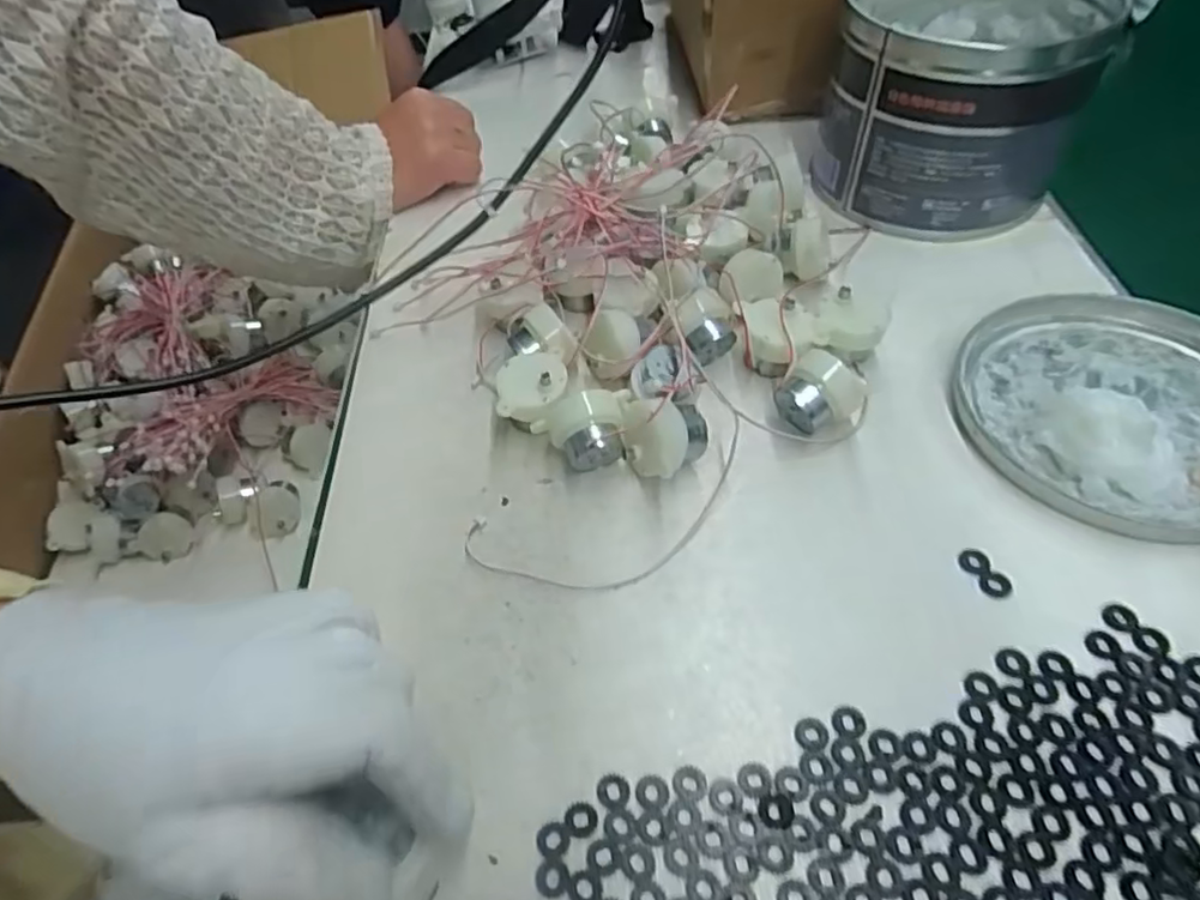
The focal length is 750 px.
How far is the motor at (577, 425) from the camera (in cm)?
31.9
